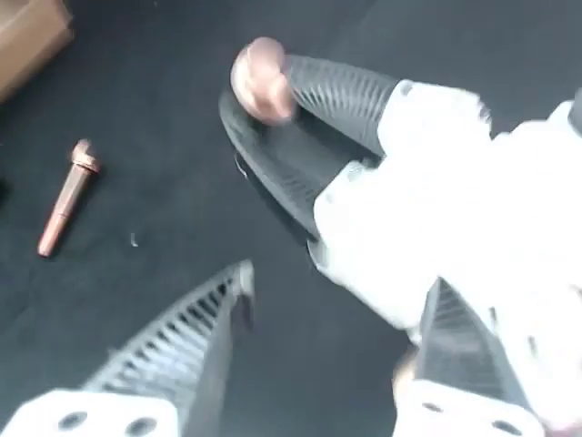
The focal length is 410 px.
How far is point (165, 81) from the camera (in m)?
0.32
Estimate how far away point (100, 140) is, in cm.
30.1
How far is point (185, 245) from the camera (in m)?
0.29
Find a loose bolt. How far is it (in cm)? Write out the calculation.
Pixel: (66, 195)
Opposite edges: (50, 255), (89, 149)
Size in pixels = √((89 - 50)² + (255 - 149)²) = 113 px
Real size ≈ 7.8 cm
Distance = focal length · real size / size in pixels = 410 · 7.8 / 113 = 28.3 cm
